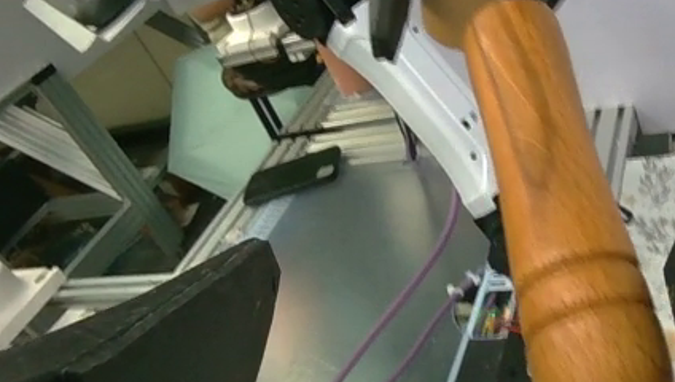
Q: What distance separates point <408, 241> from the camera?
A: The camera is 0.803 meters from point <408, 241>.
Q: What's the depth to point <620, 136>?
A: The camera is 0.775 meters from point <620, 136>.
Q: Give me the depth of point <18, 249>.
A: I'd say 2.741 meters.
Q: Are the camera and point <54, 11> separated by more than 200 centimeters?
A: nope
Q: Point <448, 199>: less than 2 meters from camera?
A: yep
